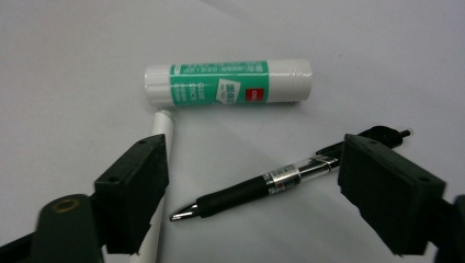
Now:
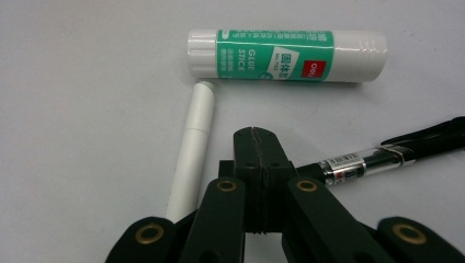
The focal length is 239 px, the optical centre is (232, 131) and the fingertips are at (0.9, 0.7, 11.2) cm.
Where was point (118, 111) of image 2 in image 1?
[88, 140]
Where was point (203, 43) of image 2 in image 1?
[158, 79]
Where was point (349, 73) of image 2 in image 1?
[285, 95]
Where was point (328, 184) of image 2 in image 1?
[270, 193]
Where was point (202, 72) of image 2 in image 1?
[160, 103]
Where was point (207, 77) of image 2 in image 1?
[166, 105]
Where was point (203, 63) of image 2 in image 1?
[159, 96]
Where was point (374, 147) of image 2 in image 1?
[309, 157]
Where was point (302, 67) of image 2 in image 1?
[244, 94]
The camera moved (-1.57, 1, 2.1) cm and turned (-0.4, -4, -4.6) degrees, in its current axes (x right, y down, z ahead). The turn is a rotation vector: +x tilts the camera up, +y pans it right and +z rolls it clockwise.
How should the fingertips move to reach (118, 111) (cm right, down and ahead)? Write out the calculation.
In image 1: (88, 140)
Lens distortion: small, but there's too little parallax to triangulate reliably
Depth by eye ≈ 13.3 cm
Right of the camera = (x - centre x) · depth / focal length = (118 - 232) · 13.3 / 239 = -6.3 cm
Down from the camera = (y - centre y) · depth / focal length = (111 - 131) · 13.3 / 239 = -1.1 cm
From the fingertips = (right, down, depth) - fingertips = (-6.3, -1.1, 13.3) - (0.9, 0.7, 11.2) = (-7.2, -1.8, 2.1) cm
Between the fingers? no
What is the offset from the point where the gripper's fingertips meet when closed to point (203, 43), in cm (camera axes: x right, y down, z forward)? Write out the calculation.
In image 1: (158, 79)
Lens distortion: small
With the camera's turn undone = (158, 79) rotated by (0.4, 4, 4.6) degrees = (180, 73)
Parallax in y = 73 - 43 = 30 px
Pixels from centre = 73 - 131 = -58 px
Depth = (focal length · move down - pixels from centre · move ahead) / parallax = (239 · 1 - (-58) · 2.1) / 30 = (239 - (-121.8)) / 30 = 360.8 / 30 = 12.0 cm
Right of the camera = (x - centre x) · depth / focal length = (203 - 232) · 12.0 / 239 = -1.5 cm
Down from the camera = (y - centre y) · depth / focal length = (43 - 131) · 12.0 / 239 = -4.4 cm
From the fingertips = (right, down, depth) - fingertips = (-1.5, -4.4, 12.0) - (0.9, 0.7, 11.2) = (-2.4, -5.1, 0.8) cm
Between the fingers? no
